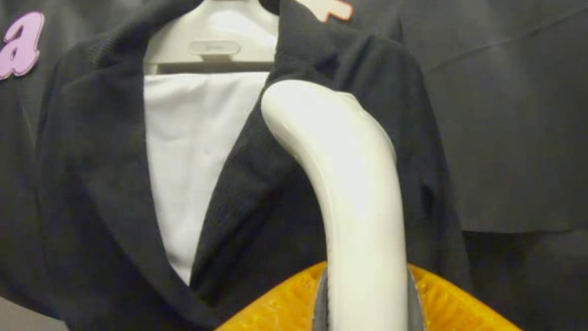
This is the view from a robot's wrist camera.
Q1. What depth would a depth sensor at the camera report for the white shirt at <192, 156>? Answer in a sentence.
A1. The white shirt at <192, 156> is at a depth of 26.0 cm.

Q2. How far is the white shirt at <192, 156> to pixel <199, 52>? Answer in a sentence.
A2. Measured in 3D, the distance from the white shirt at <192, 156> to pixel <199, 52> is 11.3 cm.

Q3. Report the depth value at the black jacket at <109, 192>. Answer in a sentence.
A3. Relative to the camera, the black jacket at <109, 192> sits at a depth of 22.5 cm.

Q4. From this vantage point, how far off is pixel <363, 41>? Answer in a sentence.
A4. Relative to the camera, pixel <363, 41> sits at a depth of 29.0 cm.

